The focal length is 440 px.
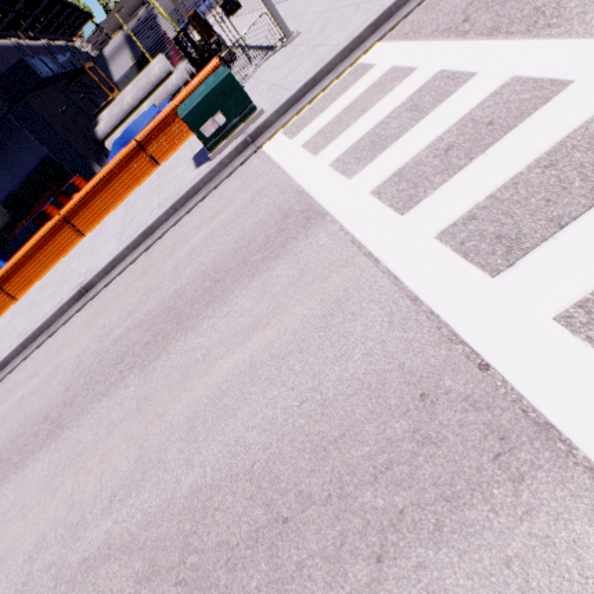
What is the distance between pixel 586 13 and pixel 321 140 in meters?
3.39

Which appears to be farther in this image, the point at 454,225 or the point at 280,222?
the point at 280,222

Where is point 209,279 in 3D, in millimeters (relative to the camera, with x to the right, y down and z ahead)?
(-1312, -259, 6410)

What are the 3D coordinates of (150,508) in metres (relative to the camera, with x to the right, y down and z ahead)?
(-1.38, 1.98, 3.93)

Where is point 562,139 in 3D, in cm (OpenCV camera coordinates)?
(216, -130, 404)

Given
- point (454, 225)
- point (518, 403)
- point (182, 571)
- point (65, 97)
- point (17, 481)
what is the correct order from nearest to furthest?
1. point (518, 403)
2. point (182, 571)
3. point (454, 225)
4. point (17, 481)
5. point (65, 97)

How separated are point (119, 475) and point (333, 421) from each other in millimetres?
2643

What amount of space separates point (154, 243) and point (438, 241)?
6741 mm

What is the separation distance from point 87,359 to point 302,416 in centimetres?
518

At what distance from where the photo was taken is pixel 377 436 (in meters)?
3.12

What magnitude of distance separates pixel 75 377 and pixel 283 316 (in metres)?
4.49

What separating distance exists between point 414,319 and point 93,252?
32.6 feet

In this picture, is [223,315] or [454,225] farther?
[223,315]

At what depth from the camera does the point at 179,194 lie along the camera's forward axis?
30.9 feet

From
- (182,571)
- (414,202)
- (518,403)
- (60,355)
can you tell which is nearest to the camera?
(518,403)

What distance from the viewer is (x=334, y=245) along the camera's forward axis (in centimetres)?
502

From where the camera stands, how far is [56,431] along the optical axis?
20.3 ft

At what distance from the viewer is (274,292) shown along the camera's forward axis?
5.11 m

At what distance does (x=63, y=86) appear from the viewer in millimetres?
25059

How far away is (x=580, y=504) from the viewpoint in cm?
228

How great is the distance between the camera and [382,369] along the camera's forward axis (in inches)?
137

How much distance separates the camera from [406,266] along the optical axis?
4.11 meters

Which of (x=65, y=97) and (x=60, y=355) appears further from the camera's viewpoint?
(x=65, y=97)
